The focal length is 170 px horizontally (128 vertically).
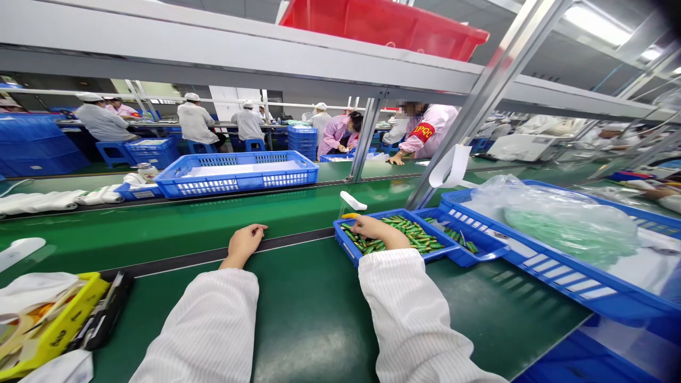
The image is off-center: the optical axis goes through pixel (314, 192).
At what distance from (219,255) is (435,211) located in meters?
0.659

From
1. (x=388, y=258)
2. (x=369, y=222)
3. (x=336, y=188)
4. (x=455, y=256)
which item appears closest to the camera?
(x=388, y=258)

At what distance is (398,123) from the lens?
4.154 metres

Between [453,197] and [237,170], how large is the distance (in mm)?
987

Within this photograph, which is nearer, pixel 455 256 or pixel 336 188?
pixel 455 256

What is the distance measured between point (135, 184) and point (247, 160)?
1.673ft

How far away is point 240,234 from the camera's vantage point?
0.394 m

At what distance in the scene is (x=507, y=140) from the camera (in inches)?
65.96

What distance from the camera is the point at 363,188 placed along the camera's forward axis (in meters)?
1.673

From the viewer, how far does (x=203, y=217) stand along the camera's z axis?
576 millimetres

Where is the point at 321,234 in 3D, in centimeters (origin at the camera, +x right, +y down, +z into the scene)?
(2.0, 15.7, 46.8)

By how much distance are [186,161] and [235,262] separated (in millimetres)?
793

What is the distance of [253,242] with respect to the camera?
387 millimetres

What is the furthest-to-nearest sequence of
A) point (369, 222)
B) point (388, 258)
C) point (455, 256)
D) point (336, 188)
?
point (336, 188), point (455, 256), point (369, 222), point (388, 258)

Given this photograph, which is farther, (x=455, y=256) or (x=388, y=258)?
(x=455, y=256)

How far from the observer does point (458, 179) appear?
0.391 m

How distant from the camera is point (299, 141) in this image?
117.03 inches

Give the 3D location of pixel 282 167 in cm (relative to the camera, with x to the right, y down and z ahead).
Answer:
(-19.7, -20.2, 105.2)

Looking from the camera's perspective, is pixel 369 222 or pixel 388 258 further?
pixel 369 222

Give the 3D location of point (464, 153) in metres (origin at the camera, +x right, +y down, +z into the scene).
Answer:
(0.345, -0.117, 0.381)

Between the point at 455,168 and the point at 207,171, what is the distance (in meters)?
1.013

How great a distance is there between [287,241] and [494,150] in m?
2.581

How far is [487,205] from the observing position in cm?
57.9
